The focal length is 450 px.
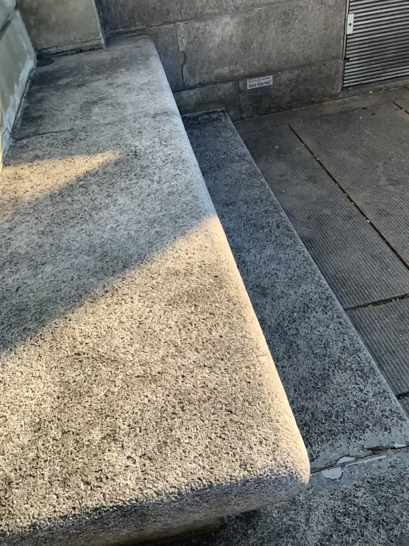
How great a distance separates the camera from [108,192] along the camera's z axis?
1360mm

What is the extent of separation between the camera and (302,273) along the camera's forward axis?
6.05ft

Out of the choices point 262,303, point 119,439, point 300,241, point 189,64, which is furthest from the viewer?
point 189,64

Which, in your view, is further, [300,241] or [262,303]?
[300,241]

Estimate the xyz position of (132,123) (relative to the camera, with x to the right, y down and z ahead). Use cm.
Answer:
(-27, -55, 174)

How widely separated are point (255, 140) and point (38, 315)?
229cm

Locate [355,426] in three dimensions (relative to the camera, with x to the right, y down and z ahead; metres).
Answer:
(0.44, 0.46, 1.31)

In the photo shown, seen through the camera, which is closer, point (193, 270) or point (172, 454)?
point (172, 454)

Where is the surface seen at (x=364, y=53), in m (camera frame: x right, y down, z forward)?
(1.12, -1.49, 3.15)

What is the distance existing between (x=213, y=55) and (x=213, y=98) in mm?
271

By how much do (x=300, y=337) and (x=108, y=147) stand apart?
3.10 feet

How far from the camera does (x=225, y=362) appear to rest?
2.80 ft

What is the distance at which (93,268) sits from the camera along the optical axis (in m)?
1.09

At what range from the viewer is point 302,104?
3.25 m

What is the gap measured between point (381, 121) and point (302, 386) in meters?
2.20

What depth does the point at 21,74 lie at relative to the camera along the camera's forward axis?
2.02 metres

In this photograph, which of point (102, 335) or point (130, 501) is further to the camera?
point (102, 335)

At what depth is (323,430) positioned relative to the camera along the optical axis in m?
1.31

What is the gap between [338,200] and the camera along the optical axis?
2.35m

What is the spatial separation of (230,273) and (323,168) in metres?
1.78

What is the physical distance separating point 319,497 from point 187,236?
760mm

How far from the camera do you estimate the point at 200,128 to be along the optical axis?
2973mm

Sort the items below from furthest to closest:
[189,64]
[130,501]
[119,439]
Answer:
[189,64] > [119,439] > [130,501]
